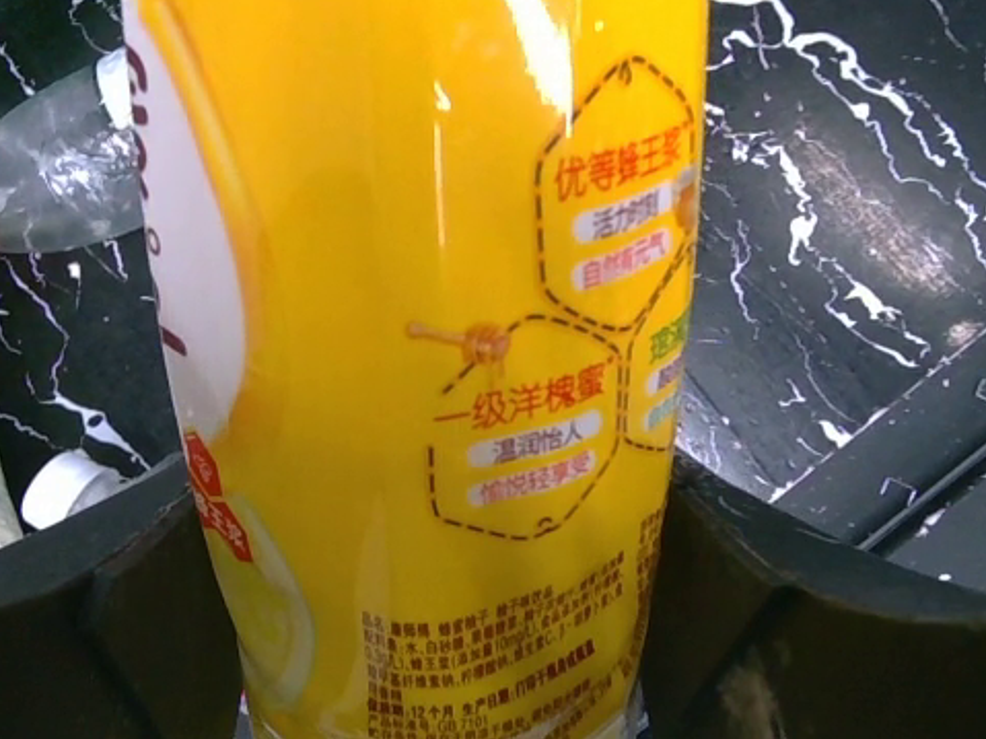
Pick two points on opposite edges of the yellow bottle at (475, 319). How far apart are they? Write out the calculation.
Real size ~ 5.2 cm
Edges: (161, 319), (688, 319)
Size in the image = 688 - 161 = 527 px
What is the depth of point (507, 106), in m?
0.061
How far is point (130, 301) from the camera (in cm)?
34.5
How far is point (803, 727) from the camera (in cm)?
6.9
